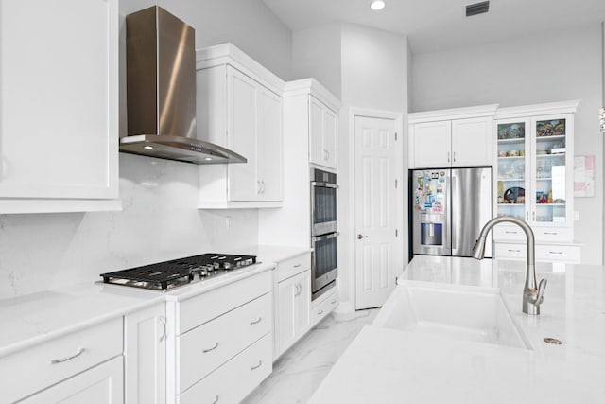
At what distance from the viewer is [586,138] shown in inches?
171

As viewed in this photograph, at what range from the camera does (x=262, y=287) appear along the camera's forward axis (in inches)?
91.5

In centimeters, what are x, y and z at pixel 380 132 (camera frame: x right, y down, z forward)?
(96, -85, 432)

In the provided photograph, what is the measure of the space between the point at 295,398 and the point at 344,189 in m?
2.35

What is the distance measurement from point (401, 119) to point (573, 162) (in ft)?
6.81

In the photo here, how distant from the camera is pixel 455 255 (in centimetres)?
422

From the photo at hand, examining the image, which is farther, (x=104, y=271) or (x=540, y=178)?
(x=540, y=178)

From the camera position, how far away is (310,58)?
429cm

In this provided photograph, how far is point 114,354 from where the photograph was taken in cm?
138

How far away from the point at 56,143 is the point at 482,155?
4292 millimetres

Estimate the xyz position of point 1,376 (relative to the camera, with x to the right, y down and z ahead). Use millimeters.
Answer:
(-882, 510, 1029)

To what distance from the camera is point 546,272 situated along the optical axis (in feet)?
6.57

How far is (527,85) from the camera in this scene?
466cm

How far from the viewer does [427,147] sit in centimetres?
453

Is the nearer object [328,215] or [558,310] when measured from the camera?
[558,310]

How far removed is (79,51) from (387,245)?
3.66 meters

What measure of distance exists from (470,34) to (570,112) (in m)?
1.55

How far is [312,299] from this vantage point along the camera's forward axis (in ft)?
10.6

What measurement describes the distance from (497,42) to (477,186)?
7.05 ft

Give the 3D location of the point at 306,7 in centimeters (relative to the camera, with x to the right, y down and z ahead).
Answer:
(5, -212, 383)

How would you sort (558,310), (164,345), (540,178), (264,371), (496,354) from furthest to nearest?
(540,178) > (264,371) > (164,345) > (558,310) > (496,354)

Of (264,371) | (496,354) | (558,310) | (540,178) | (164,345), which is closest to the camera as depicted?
(496,354)
